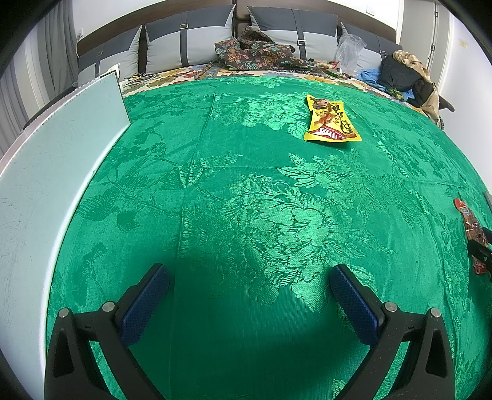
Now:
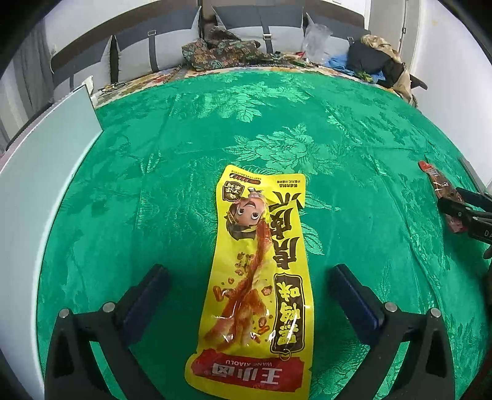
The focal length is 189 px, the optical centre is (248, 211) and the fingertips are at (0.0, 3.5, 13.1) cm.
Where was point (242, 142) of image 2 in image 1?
[298, 164]
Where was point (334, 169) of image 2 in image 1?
[388, 206]
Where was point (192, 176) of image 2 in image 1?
[246, 199]
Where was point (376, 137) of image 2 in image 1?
[419, 169]
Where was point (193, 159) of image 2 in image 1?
[245, 177]
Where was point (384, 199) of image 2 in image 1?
[427, 241]
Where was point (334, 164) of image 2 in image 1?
[387, 200]
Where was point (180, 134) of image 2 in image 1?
[225, 142]
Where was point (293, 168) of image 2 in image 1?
[352, 201]
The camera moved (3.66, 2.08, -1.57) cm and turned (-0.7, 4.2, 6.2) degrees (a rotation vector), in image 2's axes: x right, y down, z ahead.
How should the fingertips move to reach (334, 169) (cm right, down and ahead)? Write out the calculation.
In image 1: (388, 206)
Lens distortion: too large to triangulate
Depth ≈ 16.8 cm
Right of the camera ≈ 8.4 cm
Down from the camera ≈ -4.1 cm
From the fingertips = (right, down, depth) − fingertips = (8.4, -4.1, 16.8) − (0.0, 3.5, 13.1) = (8.4, -7.6, 3.7) cm
Between the fingers? no
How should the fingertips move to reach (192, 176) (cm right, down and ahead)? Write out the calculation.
In image 1: (246, 199)
Lens distortion: small
Without the rotation = (246, 199) rotated by (0.7, -4.2, -6.2) degrees = (231, 198)
Shift in x = 231 − 192 = 39 px
Pixels from centre = 231 − 248 = -17 px
Depth = (focal length × move right − pixels from centre × move ahead) ÷ shift = (189 × 3.66 − (-17) × (-1.57)) ÷ 39 = (691.74 − 26.69) ÷ 39 = 665.05 ÷ 39 = 17.1 cm
Right of the camera ≈ -5.3 cm
Down from the camera ≈ -3.3 cm
From the fingertips = (right, down, depth) − fingertips = (-5.3, -3.3, 17.1) − (0.0, 3.5, 13.1) = (-5.3, -6.8, 4.0) cm
Between the fingers? no
